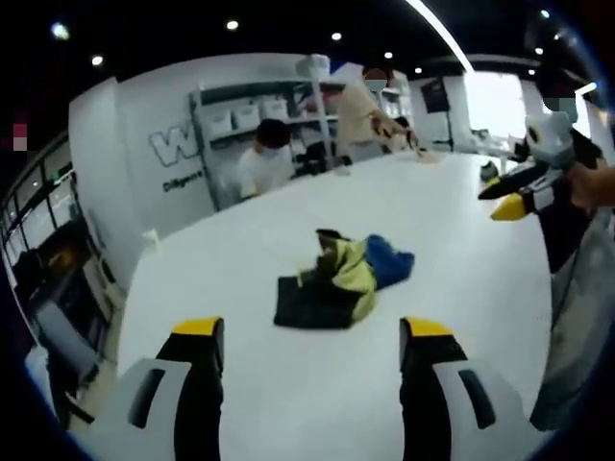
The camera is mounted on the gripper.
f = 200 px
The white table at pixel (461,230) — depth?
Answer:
Approx. 36.1 centimeters.
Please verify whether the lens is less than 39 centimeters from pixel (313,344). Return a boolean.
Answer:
True
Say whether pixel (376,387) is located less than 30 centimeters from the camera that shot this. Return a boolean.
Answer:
True
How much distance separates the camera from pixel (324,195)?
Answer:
Approx. 51.4 centimeters.
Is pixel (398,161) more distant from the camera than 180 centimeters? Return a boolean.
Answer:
False
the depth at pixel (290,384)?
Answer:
Approx. 15.2 centimeters.
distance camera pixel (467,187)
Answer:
Approx. 59.3 centimeters.
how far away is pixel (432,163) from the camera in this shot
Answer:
Approx. 85.2 centimeters.
